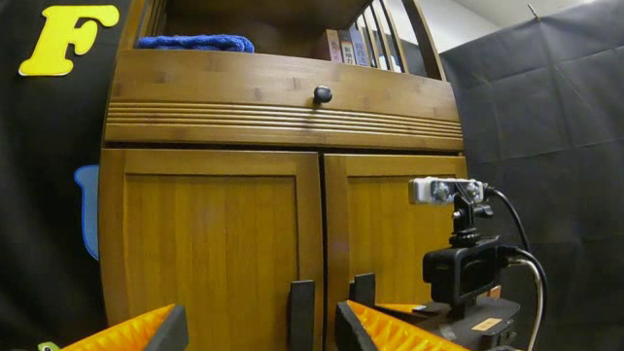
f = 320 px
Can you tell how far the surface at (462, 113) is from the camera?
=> about 51.2 inches
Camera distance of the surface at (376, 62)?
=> about 30.1 inches
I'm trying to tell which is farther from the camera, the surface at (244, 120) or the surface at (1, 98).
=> the surface at (1, 98)
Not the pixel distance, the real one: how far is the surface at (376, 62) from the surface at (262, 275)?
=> about 26.0 inches
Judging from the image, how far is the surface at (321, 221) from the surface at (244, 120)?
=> about 7.4 inches
